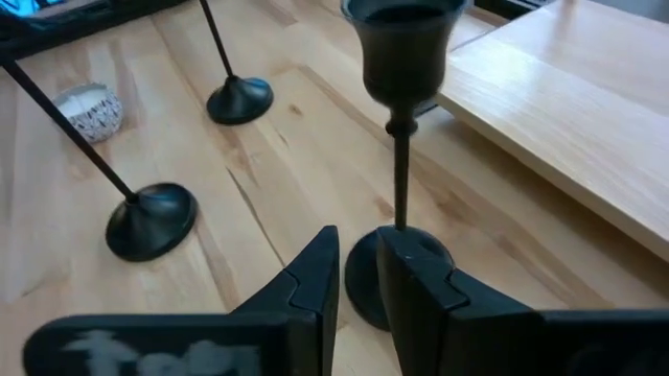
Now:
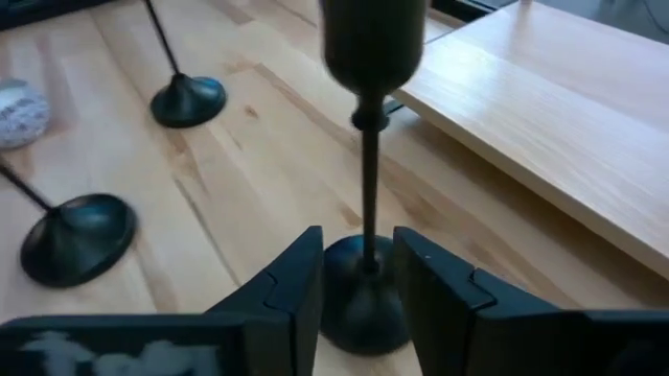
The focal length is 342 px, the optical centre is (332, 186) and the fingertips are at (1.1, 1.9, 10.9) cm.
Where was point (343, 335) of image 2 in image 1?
[375, 313]
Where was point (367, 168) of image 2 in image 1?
[398, 171]
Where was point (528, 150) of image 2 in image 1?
[560, 152]
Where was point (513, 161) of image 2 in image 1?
[544, 162]
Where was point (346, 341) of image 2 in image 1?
[377, 317]
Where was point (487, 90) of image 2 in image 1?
[523, 92]
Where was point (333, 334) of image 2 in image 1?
[368, 313]
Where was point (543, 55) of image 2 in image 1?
[584, 56]
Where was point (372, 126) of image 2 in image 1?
[403, 133]
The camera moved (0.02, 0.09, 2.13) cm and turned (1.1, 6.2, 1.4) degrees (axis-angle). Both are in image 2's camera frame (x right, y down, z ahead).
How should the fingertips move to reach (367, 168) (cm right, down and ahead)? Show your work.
In image 1: (398, 171)
Lens distortion: small
Corrected for the turn = (398, 171) rotated by (-1.1, -6.2, -1.4) degrees = (360, 177)
Parallax in y = 177 - 168 = 9 px, too small to triangulate
Depth by eye ≈ 11.3 cm
Right of the camera = (x - centre x) * depth / focal length = (367 - 332) * 11.3 / 342 = 1.2 cm
Down from the camera = (y - centre y) * depth / focal length = (168 - 186) * 11.3 / 342 = -0.6 cm
Offset = (right, down, depth) - fingertips = (1.2, -0.6, 11.3) - (1.1, 1.9, 10.9) = (0.1, -2.5, 0.4) cm
If I closed now, would that point be between the fingertips? no
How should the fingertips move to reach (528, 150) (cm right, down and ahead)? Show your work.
In image 1: (560, 152)
Lens distortion: small
Corrected for the turn = (560, 152) rotated by (-1.1, -6.2, -1.4) degrees = (509, 156)
Parallax in x = 509 - 528 = -19 px
Pixels from centre = 509 - 332 = 177 px
Depth = (focal length * move right - pixels from centre * move ahead) / parallax = (342 * 0.02 - 177 * 2.13) / (-19) = (6.84 - 377.01) / (-19) = -370.17 / (-19) = 19.5 cm
Right of the camera = (x - centre x) * depth / focal length = (528 - 332) * 19.5 / 342 = 11.2 cm
Down from the camera = (y - centre y) * depth / focal length = (150 - 186) * 19.5 / 342 = -2.1 cm
Offset = (right, down, depth) - fingertips = (11.2, -2.1, 19.5) - (1.1, 1.9, 10.9) = (10.1, -4.0, 8.6) cm
If I closed now, would that point be between the fingertips? no
